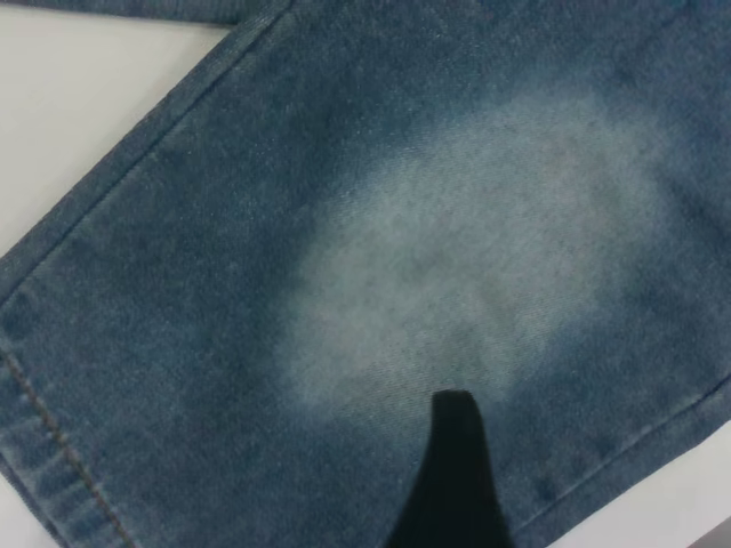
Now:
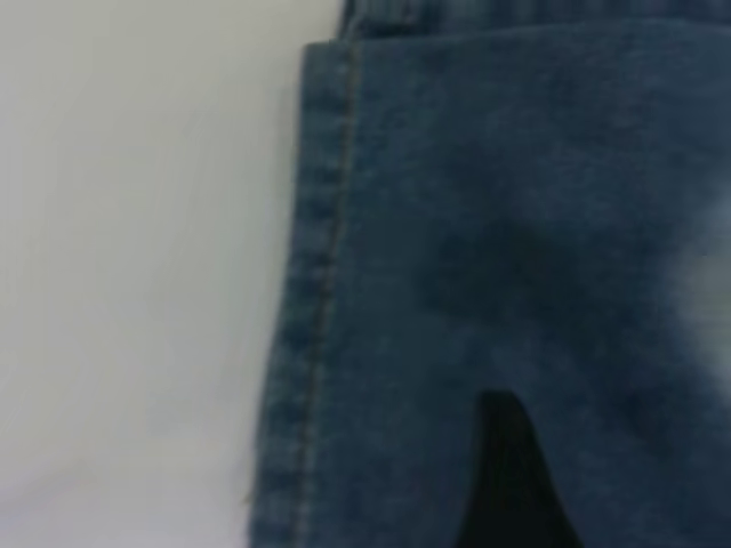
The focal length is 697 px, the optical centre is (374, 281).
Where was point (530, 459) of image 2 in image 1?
on the gripper
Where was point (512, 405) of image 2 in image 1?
on the gripper
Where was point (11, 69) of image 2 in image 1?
out of view
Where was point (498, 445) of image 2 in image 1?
on the gripper
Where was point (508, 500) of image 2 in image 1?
on the gripper
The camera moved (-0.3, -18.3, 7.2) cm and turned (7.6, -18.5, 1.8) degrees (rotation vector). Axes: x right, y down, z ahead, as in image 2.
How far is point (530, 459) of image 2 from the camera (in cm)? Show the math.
Match in image 1: it moves with the camera, so can't triangulate
Estimated depth ≈ 10.1 cm
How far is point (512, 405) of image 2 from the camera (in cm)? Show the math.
Match in image 1: it moves with the camera, so can't triangulate
Estimated depth ≈ 11.9 cm
